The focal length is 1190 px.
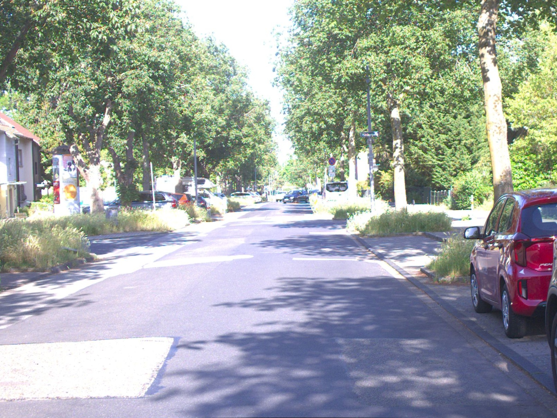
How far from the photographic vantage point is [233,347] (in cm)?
1158

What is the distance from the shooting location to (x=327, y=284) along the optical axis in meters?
19.2

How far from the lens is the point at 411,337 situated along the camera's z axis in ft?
41.0

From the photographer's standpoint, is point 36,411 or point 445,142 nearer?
point 36,411

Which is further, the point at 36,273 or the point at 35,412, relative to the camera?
the point at 36,273

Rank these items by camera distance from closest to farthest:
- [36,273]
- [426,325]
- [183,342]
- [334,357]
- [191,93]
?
[334,357] < [183,342] < [426,325] < [36,273] < [191,93]

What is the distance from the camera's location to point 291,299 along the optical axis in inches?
653

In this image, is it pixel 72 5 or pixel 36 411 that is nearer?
pixel 36 411

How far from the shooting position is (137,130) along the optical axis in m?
58.3

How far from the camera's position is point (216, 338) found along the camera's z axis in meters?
12.3

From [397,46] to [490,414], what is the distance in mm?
29171

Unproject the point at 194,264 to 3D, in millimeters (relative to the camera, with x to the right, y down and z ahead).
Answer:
(-1753, 1146, 24928)

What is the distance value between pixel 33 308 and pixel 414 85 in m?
21.5

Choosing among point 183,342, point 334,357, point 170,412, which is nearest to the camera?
point 170,412

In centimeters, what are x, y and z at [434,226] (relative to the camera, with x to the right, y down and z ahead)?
(473, 52, 3607)

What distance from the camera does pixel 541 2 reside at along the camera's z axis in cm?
2268

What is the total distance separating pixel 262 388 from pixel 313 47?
98.3ft

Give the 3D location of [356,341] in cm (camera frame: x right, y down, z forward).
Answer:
(79, 133, 1208)

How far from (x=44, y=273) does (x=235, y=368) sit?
49.2 feet

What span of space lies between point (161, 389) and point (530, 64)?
28955 millimetres

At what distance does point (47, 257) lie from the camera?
26133mm

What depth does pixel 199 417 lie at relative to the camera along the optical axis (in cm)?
808

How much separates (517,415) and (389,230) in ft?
94.1
